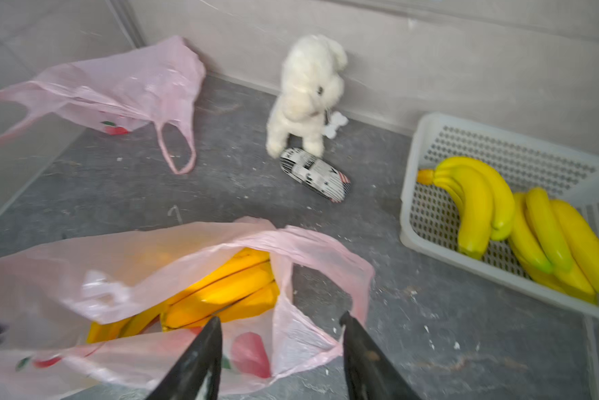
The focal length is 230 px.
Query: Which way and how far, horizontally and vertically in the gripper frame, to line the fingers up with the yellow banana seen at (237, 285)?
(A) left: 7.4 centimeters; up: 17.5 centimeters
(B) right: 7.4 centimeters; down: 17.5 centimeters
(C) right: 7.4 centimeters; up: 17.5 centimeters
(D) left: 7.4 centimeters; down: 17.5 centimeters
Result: D
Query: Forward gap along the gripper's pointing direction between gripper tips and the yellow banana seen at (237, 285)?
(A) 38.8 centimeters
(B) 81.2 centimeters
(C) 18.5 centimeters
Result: C
